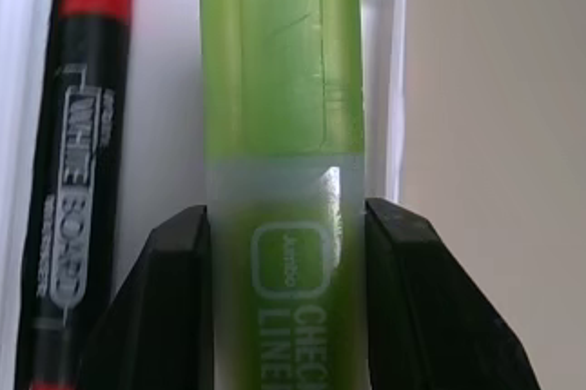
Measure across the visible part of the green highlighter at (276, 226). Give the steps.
Real span ~ 2.3 cm
Edges: (211, 229), (361, 224)
Apparent span = sqrt((361 - 211)**2 + (229 - 224)**2) = 150 px
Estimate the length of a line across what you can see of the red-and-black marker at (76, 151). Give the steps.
Real span ~ 1.9 cm
Edges: (37, 149), (118, 155)
Apparent span = sqrt((118 - 37)**2 + (155 - 149)**2) = 81 px
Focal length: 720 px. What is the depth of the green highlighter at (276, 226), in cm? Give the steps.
Depth = focal length * real span / apparent span = 720 * 2.3 / 150 = 11.0 cm
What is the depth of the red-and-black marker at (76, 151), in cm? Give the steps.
Depth = focal length * real span / apparent span = 720 * 1.9 / 81 = 16.9 cm
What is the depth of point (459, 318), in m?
0.09
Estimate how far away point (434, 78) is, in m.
0.18
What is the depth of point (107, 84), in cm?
16.9
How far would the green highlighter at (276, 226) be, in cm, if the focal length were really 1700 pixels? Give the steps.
Depth = focal length * real span / apparent span = 1700 * 2.3 / 150 = 26.1 cm
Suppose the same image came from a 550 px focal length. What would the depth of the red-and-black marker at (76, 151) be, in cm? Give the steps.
Depth = focal length * real span / apparent span = 550 * 1.9 / 81 = 12.9 cm
